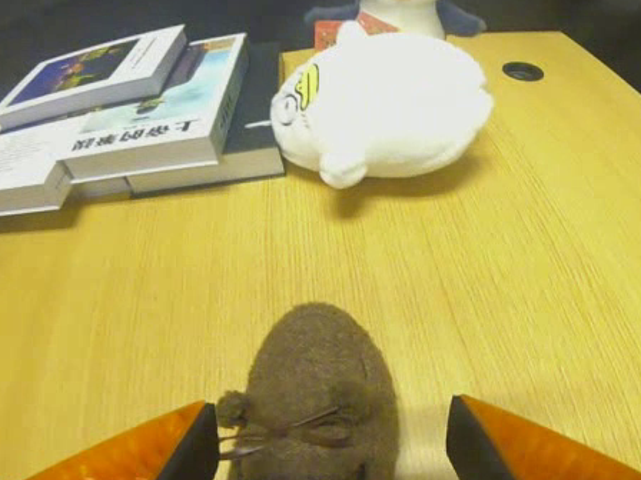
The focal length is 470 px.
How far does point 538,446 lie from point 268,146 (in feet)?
1.185

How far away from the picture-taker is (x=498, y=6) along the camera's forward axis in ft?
2.016

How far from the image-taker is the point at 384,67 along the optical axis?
1.162ft

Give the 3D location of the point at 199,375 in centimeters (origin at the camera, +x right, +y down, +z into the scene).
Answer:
(-8.3, 10.6, 30.2)

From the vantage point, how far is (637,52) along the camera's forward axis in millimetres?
586

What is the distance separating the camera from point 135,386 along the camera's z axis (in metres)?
0.300

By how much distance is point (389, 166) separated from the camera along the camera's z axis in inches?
14.64

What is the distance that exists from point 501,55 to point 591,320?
0.451m

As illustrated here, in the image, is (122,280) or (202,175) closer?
(122,280)

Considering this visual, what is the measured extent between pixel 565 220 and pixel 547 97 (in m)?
0.218

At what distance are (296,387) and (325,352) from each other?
0.091ft

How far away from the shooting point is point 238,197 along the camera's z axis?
0.416 meters

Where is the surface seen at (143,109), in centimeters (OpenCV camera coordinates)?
(-17.9, -15.0, 43.5)

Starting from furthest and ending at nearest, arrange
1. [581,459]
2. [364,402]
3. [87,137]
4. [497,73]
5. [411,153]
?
[497,73]
[87,137]
[411,153]
[364,402]
[581,459]

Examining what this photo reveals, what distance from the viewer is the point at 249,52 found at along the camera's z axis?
56.1cm

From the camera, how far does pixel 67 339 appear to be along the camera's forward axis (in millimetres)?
336

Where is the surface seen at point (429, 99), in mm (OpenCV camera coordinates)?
(86, -127, 347)

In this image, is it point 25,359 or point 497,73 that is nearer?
point 25,359

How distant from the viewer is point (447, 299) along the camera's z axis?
1.021ft

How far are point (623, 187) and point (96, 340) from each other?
46.4 centimetres

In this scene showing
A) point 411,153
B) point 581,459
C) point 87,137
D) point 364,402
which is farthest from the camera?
point 87,137

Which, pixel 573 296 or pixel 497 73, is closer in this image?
pixel 573 296

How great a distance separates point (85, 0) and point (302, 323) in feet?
2.329
